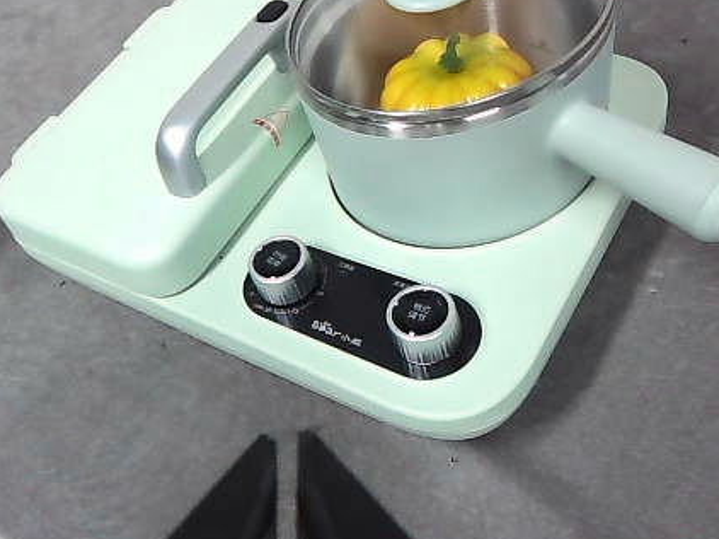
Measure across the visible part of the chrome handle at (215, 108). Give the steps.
Actual size ≈ 13.3 cm
Edge pixels: (164, 179), (295, 0)
Size in pixels = √((295 − 164)² + (179 − 0)²) = 222 px
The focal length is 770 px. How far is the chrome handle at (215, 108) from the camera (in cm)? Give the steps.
Depth = focal length × actual size ÷ size in pixels = 770 × 13.3 ÷ 222 = 46.1 cm
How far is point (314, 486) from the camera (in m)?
0.101
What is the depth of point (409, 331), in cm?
35.6
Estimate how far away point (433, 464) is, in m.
0.388
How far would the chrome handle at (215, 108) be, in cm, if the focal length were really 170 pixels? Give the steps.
Depth = focal length × actual size ÷ size in pixels = 170 × 13.3 ÷ 222 = 10.2 cm
